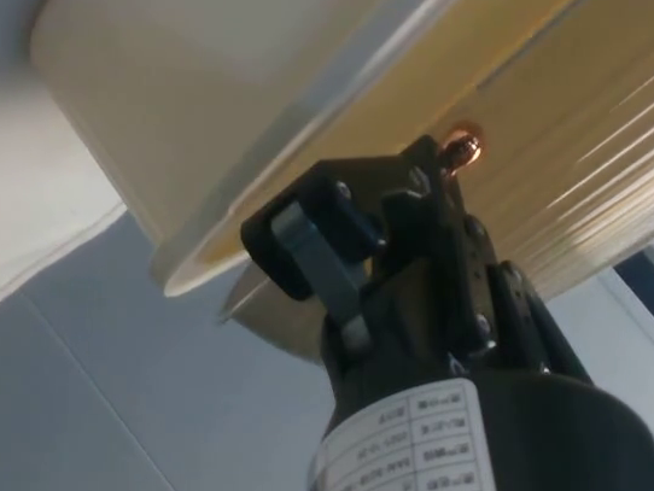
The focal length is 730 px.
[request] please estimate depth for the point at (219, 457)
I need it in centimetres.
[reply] The depth of the point at (219, 457) is 134.7 cm.
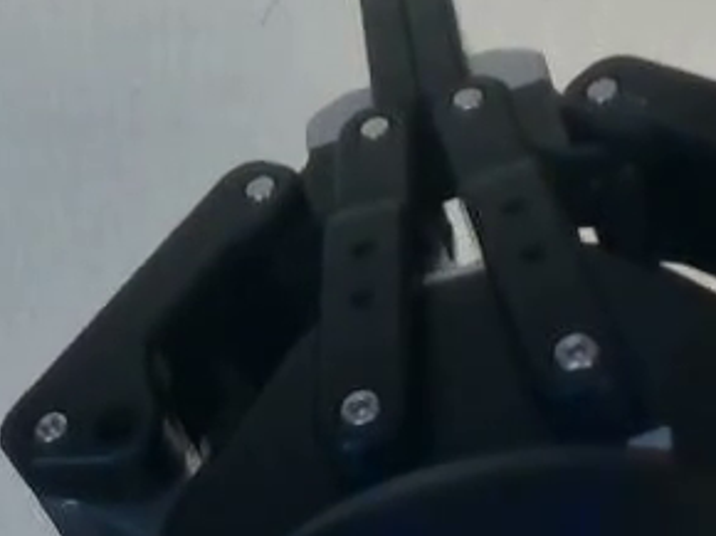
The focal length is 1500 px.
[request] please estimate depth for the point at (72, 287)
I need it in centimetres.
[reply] The depth of the point at (72, 287) is 60.9 cm.
